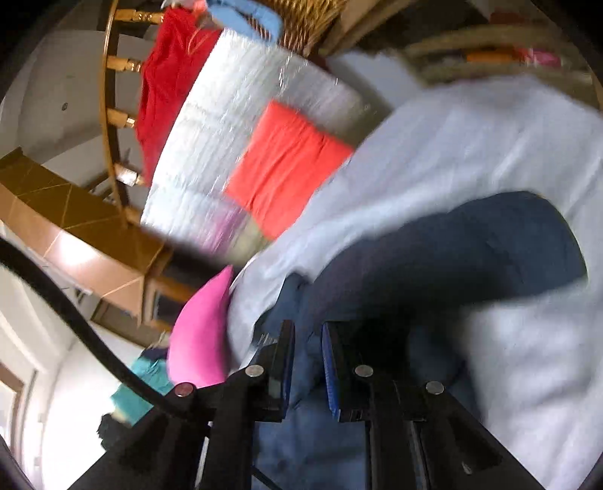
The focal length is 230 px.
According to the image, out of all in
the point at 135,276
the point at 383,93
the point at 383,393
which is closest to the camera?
the point at 383,393

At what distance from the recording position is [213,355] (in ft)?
1.92

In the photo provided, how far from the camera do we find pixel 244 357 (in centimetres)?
59.9

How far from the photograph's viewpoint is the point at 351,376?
7.6cm

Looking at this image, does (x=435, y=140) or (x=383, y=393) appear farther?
(x=435, y=140)

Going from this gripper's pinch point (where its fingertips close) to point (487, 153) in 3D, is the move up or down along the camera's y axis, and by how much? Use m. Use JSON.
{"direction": "up", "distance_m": 0.158}

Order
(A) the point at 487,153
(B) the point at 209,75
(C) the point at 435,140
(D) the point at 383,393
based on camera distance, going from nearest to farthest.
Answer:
(D) the point at 383,393 → (A) the point at 487,153 → (C) the point at 435,140 → (B) the point at 209,75

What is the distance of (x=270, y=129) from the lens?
0.64m

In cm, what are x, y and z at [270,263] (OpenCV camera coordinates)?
(-9.3, 0.0, 62.0)

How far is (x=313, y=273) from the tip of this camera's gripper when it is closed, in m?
0.29

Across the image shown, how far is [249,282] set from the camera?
647 millimetres

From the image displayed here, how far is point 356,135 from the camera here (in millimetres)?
704

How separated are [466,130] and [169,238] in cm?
113.4

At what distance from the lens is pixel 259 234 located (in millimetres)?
1002

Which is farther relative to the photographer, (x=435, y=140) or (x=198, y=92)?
(x=198, y=92)

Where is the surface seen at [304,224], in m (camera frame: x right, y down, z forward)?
(-0.001, -0.095, 0.556)

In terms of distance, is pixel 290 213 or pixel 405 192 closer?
pixel 405 192

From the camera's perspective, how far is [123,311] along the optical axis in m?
3.25

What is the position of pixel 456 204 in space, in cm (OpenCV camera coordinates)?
(15.9, -6.1, 19.8)

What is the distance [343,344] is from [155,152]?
97.3 cm

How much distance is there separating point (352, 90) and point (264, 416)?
836 mm

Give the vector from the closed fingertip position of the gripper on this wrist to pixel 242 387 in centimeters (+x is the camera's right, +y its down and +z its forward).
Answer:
(-2.2, 0.5, -6.2)

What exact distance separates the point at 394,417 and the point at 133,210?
127.7 centimetres

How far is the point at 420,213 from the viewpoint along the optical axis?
24.2cm

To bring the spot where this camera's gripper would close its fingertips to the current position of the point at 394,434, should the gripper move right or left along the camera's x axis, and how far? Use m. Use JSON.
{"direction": "right", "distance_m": 0.023}

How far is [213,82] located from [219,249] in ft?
2.41

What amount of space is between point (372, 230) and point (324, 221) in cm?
16.1
